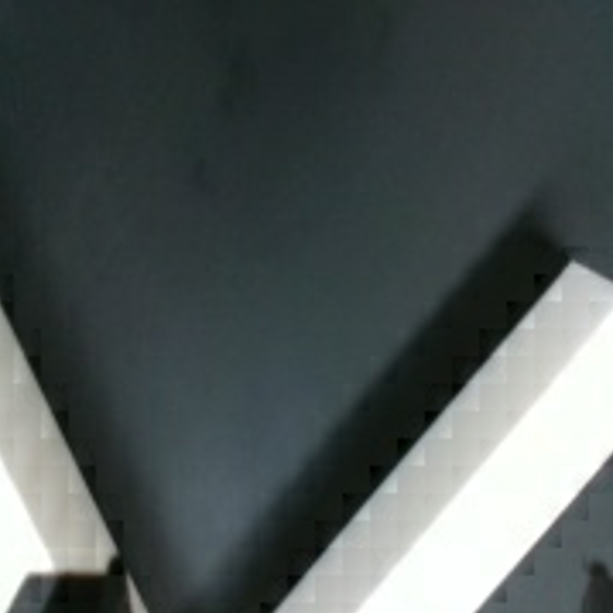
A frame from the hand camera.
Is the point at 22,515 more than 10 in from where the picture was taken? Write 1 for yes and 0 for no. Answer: 0
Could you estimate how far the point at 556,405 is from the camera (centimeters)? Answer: I'd estimate 14.9 cm.
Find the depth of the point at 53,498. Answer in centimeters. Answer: Estimated at 15.4 cm.
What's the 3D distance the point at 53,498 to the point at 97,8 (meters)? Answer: They're about 0.078 m apart.
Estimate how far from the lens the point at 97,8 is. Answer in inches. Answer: It's about 6.1 in away.
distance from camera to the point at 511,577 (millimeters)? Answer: Close to 186 mm.
